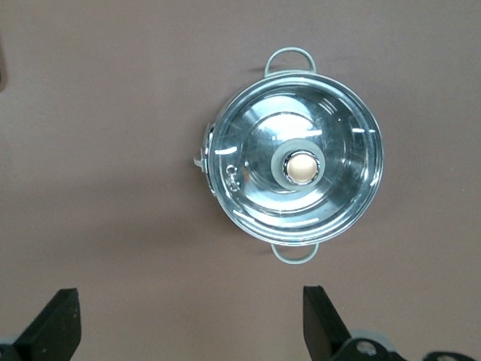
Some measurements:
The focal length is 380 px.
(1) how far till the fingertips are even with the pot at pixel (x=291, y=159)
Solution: ~12.3 in
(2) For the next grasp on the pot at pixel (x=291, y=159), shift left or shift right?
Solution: right
